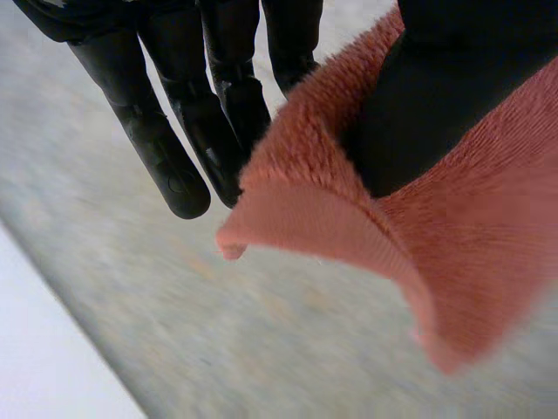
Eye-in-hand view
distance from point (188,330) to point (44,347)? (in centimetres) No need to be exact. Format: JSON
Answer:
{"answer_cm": 27}
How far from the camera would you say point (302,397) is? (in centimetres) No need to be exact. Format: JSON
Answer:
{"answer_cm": 51}
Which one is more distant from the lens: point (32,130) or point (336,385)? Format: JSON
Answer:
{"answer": "point (32,130)"}
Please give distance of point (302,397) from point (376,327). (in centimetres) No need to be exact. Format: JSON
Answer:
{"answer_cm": 15}
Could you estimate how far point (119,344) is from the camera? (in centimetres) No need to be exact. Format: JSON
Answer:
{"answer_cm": 62}
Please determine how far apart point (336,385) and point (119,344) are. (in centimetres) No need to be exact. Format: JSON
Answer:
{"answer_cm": 39}
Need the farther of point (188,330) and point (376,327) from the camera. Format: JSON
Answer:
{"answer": "point (188,330)"}
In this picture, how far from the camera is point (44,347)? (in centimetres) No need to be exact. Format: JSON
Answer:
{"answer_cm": 61}
